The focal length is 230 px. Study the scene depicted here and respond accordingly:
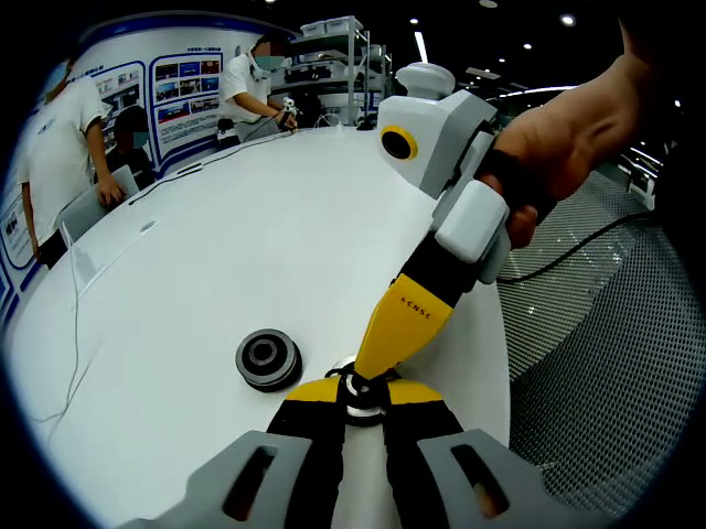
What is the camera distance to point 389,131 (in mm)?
131

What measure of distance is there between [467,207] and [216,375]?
0.616 ft

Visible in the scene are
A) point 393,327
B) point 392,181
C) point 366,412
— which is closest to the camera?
point 393,327

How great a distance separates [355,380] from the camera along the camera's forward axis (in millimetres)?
125

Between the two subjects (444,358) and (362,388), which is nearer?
(362,388)

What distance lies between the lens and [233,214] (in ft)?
1.110

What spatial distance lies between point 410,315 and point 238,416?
0.128 metres

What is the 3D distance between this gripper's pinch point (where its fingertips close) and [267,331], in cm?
7.8

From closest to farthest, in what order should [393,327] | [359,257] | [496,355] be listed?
[393,327] < [496,355] < [359,257]

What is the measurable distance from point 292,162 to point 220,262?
0.475m

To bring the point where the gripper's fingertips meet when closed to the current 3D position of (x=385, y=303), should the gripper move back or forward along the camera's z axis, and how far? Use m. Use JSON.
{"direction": "back", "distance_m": 0.023}

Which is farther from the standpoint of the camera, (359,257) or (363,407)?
(359,257)

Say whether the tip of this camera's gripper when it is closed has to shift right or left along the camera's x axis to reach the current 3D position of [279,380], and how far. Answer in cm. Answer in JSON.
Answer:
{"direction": "left", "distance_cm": 5.2}

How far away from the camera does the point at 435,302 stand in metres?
0.089

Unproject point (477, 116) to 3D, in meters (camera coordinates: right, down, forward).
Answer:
(0.068, -0.090, 0.100)

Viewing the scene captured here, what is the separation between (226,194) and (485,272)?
19.57 inches

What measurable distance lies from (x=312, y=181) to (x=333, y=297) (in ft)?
1.103

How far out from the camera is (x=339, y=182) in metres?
0.443

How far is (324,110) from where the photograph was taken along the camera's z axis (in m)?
2.250

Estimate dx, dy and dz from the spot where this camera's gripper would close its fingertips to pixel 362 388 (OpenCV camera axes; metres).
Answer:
(-0.002, 0.010, 0.008)

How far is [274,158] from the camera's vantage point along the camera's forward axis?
0.677 metres

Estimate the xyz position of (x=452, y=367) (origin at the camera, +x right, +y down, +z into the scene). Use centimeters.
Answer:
(6.7, 7.0, 14.8)

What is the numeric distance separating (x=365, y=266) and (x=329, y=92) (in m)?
2.897

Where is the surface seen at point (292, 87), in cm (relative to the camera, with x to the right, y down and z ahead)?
(-73.3, -202.4, 189.4)

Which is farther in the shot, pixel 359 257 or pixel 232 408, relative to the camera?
pixel 359 257

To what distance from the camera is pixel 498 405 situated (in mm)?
121

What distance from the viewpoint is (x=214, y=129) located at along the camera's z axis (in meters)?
1.917
